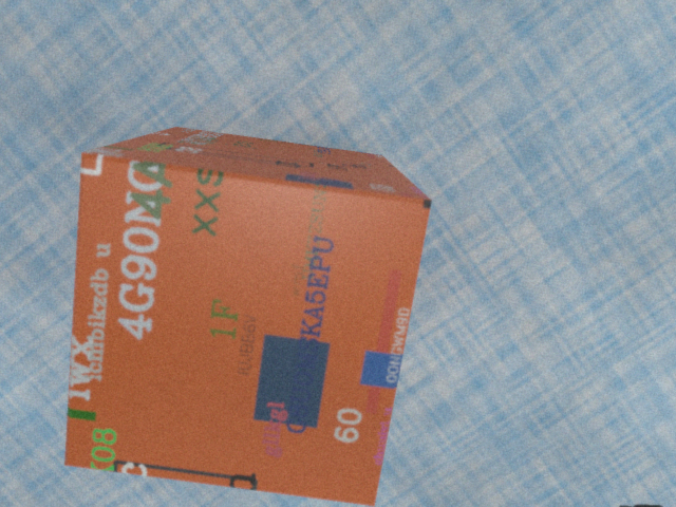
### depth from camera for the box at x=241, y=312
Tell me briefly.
From the lens, the box at x=241, y=312 is about 0.117 m away.

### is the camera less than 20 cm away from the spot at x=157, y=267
yes

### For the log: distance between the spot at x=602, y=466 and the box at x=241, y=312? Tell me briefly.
Taking depth into account, the spot at x=602, y=466 and the box at x=241, y=312 are 0.160 m apart.

